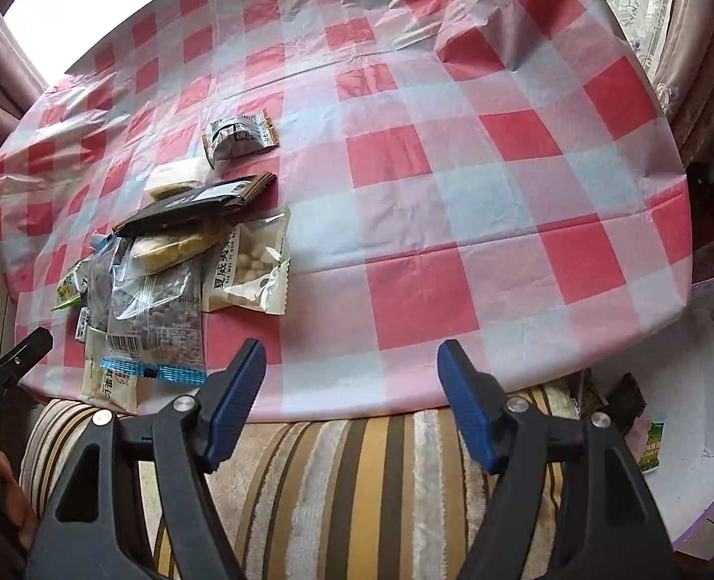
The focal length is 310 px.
Prompt: From where the camera stands, is the spot at pixel 266,113 or the spot at pixel 213,310 closer?
Response: the spot at pixel 213,310

Prompt: Guess how far the spot at pixel 330,107 is from the lens. Use millimeters. No need to be exact. Write numbers in words.
Response: two hundred forty-four millimetres

Prompt: depth check: the striped cushion at 373,492 vs the spot at pixel 293,402, which is farther
Response: the spot at pixel 293,402

